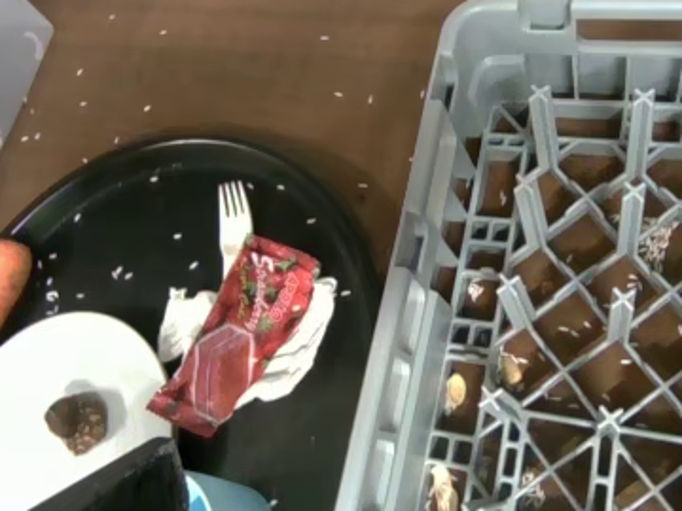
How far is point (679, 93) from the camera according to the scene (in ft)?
1.158

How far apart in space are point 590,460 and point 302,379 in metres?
0.185

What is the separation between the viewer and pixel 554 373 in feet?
1.094

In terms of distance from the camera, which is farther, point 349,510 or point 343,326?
point 343,326

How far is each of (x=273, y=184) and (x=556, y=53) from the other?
8.71 inches

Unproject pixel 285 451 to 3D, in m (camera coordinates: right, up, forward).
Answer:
(-0.033, -0.123, 0.396)

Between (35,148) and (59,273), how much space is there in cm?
13.7

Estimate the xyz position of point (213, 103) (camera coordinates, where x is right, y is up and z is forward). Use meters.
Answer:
(-0.103, 0.126, 0.527)

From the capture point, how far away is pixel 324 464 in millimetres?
383

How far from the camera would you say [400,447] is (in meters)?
0.314

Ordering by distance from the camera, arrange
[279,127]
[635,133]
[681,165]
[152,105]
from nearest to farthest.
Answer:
[635,133] < [681,165] < [279,127] < [152,105]

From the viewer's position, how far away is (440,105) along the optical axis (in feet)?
1.071

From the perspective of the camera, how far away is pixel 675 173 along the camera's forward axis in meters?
0.357

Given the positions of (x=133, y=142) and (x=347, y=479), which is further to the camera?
(x=133, y=142)

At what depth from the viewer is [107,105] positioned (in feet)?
1.875

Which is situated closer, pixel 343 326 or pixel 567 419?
pixel 567 419

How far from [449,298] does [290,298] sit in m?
0.108

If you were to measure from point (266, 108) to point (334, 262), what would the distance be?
0.154 meters

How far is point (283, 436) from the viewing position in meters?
0.400

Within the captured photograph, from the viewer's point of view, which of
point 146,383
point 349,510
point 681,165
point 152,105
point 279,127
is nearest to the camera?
point 349,510

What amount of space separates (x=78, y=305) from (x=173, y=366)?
0.346 feet

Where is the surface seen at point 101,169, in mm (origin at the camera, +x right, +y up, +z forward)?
(-189, 69, 524)

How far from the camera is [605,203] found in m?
0.365
